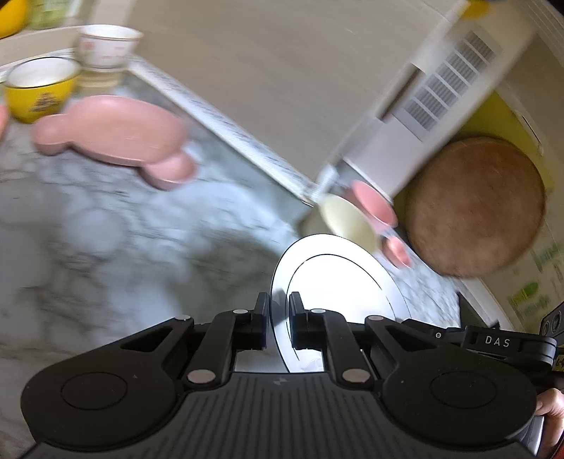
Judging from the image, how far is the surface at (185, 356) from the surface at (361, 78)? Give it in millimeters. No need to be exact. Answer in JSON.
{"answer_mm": 307}
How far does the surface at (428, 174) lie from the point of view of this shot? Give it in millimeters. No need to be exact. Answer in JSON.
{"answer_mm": 466}
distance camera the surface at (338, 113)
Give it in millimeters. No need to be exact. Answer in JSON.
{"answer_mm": 286}
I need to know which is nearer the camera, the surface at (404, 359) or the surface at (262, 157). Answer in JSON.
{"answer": "surface at (404, 359)"}
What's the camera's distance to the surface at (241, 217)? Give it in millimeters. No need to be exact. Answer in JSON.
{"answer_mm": 343}
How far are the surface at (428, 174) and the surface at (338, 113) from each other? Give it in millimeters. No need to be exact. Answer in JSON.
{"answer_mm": 296}
